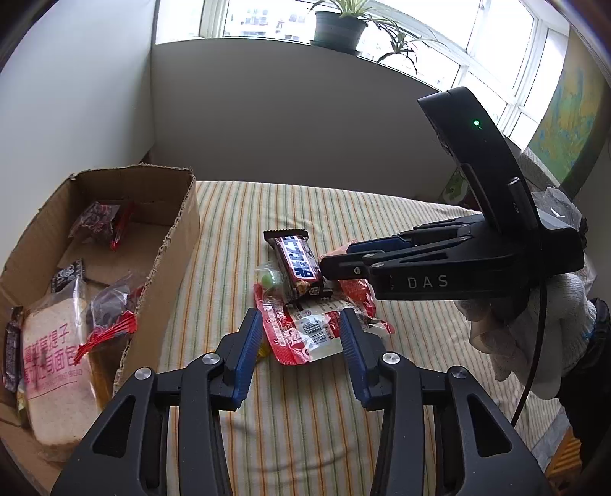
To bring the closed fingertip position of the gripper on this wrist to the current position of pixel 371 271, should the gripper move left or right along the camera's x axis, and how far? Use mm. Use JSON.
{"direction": "right", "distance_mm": 35}

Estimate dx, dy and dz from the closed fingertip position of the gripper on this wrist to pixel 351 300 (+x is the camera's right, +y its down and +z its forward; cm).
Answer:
(4.1, 0.3, 5.4)

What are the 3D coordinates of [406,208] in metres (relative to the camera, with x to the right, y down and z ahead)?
(0.152, -0.065, 0.312)

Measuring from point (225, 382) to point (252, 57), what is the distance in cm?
65.7

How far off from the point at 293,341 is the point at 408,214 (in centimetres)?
24.3

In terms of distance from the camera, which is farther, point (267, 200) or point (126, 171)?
point (267, 200)

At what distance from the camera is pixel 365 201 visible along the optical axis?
0.295 meters

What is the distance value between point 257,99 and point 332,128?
0.236 metres

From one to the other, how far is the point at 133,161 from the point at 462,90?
65.7 cm

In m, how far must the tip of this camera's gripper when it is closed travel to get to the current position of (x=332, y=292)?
0.057

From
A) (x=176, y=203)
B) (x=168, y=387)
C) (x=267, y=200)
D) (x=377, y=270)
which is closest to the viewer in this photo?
(x=168, y=387)

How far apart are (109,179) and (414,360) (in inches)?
13.02

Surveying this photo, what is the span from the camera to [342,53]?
0.445 metres

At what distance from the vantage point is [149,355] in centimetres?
10.8

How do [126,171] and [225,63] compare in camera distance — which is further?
[225,63]

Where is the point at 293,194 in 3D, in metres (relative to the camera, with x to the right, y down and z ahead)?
(-0.009, -0.071, 0.275)

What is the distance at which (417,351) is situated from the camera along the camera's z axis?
17.5 centimetres

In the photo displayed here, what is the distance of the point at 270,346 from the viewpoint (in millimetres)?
157

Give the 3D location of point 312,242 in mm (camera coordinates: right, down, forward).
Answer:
(12, -11, 232)

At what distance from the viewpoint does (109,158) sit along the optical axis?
0.340 meters

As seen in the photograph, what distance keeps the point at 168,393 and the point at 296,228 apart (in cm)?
19.8

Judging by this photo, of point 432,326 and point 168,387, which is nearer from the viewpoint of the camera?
point 168,387

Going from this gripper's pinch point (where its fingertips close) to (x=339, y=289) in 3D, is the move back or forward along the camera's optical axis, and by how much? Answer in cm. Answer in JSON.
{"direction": "forward", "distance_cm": 5.4}

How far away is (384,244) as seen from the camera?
0.174 metres

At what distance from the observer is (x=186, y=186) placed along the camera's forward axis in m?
0.176

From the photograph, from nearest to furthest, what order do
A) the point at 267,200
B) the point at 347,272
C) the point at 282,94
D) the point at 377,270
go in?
the point at 377,270 → the point at 347,272 → the point at 267,200 → the point at 282,94

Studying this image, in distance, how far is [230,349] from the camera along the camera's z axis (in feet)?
0.282
